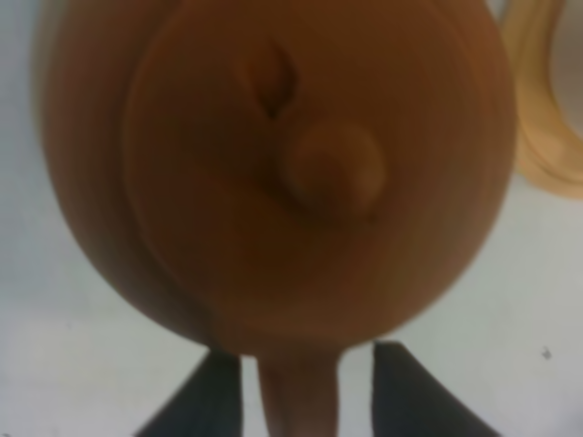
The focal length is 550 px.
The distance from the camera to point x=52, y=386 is 184mm.
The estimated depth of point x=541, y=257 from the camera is 193mm.
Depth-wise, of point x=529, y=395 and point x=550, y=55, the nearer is point x=550, y=55.
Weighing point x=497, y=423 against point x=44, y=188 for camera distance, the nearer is point x=44, y=188.
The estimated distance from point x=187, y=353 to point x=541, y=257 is 126mm.
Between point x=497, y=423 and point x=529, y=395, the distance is 16mm.
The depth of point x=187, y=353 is 187mm.
